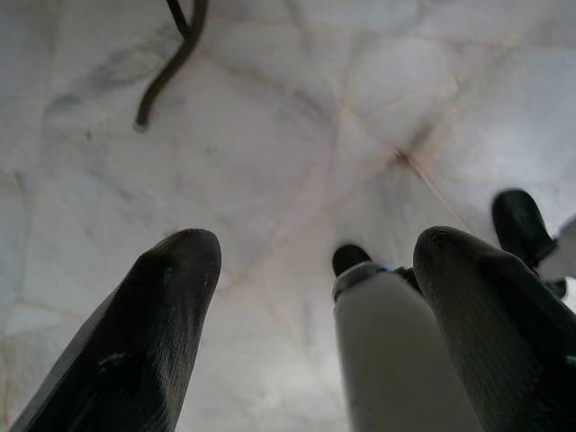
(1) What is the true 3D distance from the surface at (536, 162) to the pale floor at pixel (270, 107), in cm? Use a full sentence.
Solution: The distance of the surface at (536, 162) from the pale floor at pixel (270, 107) is about 46.9 cm.
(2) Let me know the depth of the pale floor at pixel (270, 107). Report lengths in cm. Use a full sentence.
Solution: From the viewpoint of this photo, the pale floor at pixel (270, 107) is 67.5 cm away.
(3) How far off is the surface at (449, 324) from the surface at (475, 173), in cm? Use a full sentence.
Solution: The straight-line distance between the surface at (475, 173) and the surface at (449, 324) is 61.5 cm.
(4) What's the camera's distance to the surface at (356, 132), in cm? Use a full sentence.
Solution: Looking through the camera, the surface at (356, 132) is about 65.3 cm away.
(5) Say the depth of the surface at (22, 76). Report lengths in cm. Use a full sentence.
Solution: The camera sees the surface at (22, 76) at a depth of 85.9 cm.
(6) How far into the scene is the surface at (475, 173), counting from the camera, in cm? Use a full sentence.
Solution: From the lens, the surface at (475, 173) is about 62.5 cm away.
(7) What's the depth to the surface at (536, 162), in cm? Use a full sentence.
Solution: The surface at (536, 162) sits 61.1 cm from the camera.
